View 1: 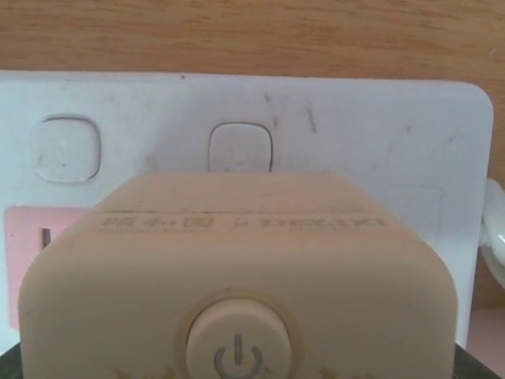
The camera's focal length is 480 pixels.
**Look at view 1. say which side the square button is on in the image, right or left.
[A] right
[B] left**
[B]

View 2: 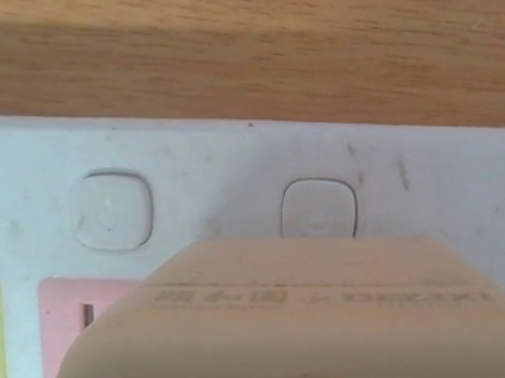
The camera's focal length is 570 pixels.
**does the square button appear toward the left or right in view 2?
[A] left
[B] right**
[A]

